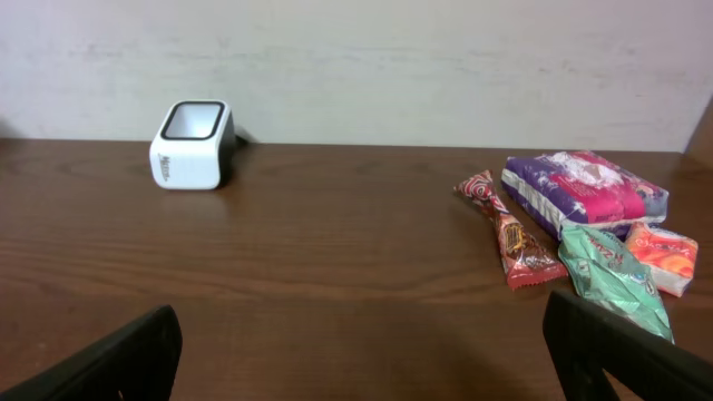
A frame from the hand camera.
Q: Who is nearer to the camera, the surface at x=319, y=358 or the surface at x=538, y=202?
A: the surface at x=319, y=358
Q: Please report the distance between the lens and the surface at x=139, y=296. In cm, please.
A: approximately 31.4 centimeters
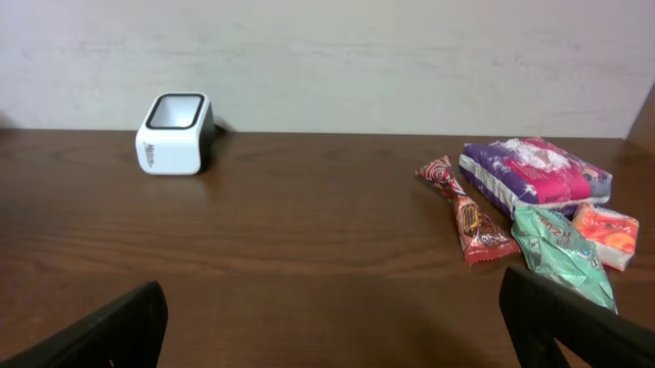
Q: Who is nearer to the camera, the surface at x=389, y=79 or the surface at x=217, y=190?
A: the surface at x=217, y=190
Q: Please report the distance between the lens and the surface at x=430, y=290. In cm, please.
A: approximately 30.2 centimeters
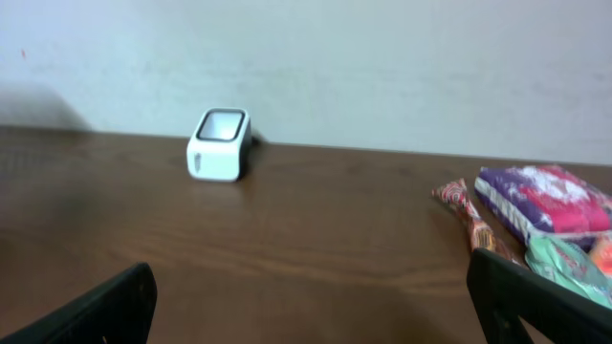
Q: Who is nearer to the camera, the surface at x=80, y=273 or the surface at x=115, y=16?
A: the surface at x=80, y=273
Q: Please report the distance between the lens and the surface at x=404, y=32. In cm, please.
A: approximately 49.8 centimeters
